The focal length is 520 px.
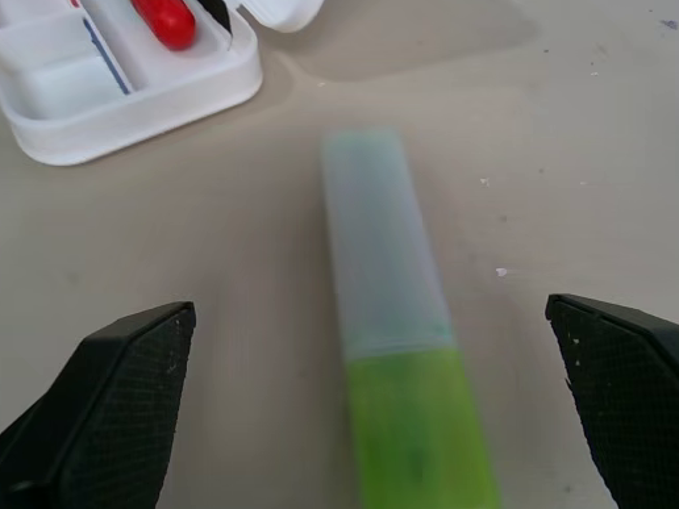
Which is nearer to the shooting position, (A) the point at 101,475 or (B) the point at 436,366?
(A) the point at 101,475

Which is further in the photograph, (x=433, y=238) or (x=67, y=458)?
(x=433, y=238)

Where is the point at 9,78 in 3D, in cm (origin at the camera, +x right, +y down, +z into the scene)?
(-10.4, -5.6, 16.2)

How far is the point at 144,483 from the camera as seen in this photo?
0.238ft

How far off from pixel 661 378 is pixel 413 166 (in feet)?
0.32

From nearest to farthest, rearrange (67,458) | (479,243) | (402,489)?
(67,458) → (402,489) → (479,243)

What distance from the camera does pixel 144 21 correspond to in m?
0.18

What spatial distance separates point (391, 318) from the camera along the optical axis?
10.9cm

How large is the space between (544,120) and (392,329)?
9.9cm

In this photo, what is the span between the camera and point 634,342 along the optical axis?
75mm

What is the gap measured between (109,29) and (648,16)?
0.20 meters

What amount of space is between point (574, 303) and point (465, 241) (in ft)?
0.15

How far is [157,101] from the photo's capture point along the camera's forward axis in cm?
14.7

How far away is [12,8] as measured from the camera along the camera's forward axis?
0.595ft

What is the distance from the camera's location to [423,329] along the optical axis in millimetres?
107

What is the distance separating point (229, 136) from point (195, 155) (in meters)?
0.01

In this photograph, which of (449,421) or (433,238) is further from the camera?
(433,238)

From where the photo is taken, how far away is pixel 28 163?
6.10 inches

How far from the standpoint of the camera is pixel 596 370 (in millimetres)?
85

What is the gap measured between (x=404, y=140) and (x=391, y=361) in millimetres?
80

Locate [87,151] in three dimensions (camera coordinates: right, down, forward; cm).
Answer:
(-7.2, -2.9, 14.8)

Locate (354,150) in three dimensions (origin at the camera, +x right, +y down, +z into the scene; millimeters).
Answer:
(4, -28, 140)

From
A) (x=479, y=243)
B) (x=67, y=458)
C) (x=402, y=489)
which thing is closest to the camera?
(x=67, y=458)
